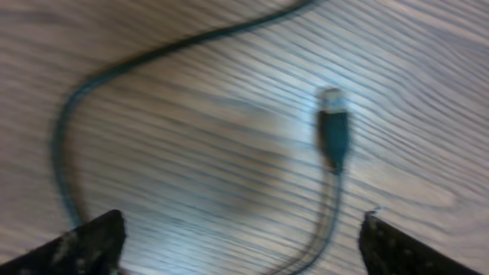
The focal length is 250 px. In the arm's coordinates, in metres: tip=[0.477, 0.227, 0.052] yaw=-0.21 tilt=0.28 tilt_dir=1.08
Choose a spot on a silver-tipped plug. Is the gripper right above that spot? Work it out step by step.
Silver-tipped plug: pixel (333, 102)
Where the gripper would land: (236, 176)
Error right in the picture ≈ 0.057 m
Error up in the picture ≈ 0.045 m
Picture right, in the arm's axes = (cos(yaw), sin(yaw)) = (cos(-0.21), sin(-0.21)) = (0.978, -0.208)
Picture up, in the arm's axes = (-sin(yaw), cos(yaw)) = (0.208, 0.978)
Move = error right × picture right + error up × picture up = 0.057 × (0.978, -0.208) + 0.045 × (0.208, 0.978) = (0.065, 0.032) m
Target = tip + move = (0.477, 0.227) + (0.065, 0.032) = (0.542, 0.259) m
Length of the move = √(0.065² + 0.032²) = 0.072 m
Lined up (within 0.02 m)? 0.072 ≥ 0.02, so no
